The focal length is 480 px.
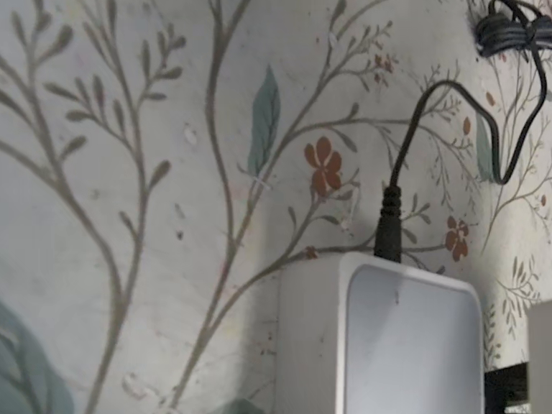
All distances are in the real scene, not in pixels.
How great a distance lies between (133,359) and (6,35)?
0.06 metres

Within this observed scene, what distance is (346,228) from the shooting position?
0.15 meters

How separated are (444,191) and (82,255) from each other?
135 mm

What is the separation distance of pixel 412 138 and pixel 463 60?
0.06m

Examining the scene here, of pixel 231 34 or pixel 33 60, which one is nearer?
pixel 33 60

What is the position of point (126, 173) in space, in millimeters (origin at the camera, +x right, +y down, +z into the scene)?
(-29, -5, 109)

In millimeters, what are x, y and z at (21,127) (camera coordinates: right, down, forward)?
(-43, -12, 99)

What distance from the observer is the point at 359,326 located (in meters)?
0.11

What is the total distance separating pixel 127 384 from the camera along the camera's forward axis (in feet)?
0.33

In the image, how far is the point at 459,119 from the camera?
20.4cm

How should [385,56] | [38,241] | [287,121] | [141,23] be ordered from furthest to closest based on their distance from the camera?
[385,56] → [287,121] → [141,23] → [38,241]

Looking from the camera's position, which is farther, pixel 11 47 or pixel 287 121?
pixel 287 121

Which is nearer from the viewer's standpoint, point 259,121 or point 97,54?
point 97,54

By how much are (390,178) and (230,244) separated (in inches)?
2.74

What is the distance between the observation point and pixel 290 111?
142mm

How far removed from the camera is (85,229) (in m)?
0.10

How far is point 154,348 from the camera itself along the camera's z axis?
0.10 m

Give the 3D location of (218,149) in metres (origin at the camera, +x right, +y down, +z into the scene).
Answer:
(-0.012, -0.012, 0.124)

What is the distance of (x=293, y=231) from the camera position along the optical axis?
134 mm

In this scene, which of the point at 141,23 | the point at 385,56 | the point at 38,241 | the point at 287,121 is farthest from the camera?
the point at 385,56

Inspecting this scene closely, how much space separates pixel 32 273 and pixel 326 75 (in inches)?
3.75

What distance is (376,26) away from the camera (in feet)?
0.57

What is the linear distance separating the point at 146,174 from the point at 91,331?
1.27 inches
